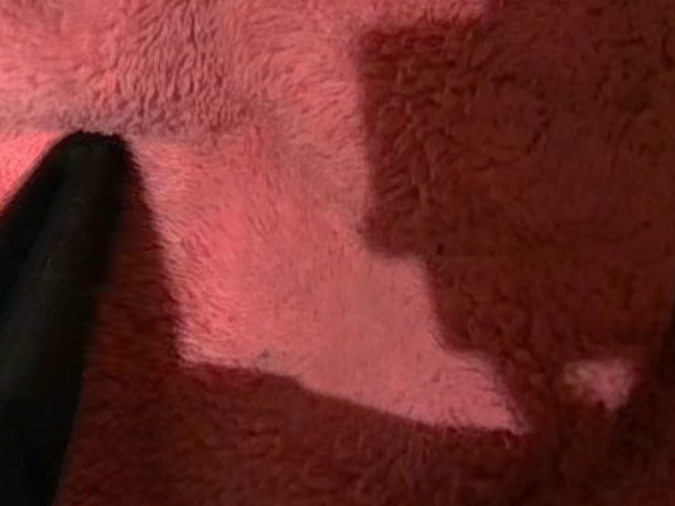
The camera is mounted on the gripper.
What depth does the camera see point [49, 92] at in inches? 3.8
What depth does the camera see point [649, 68] at in inches? 3.5
What depth does the camera see point [232, 245] at in inches? 4.0
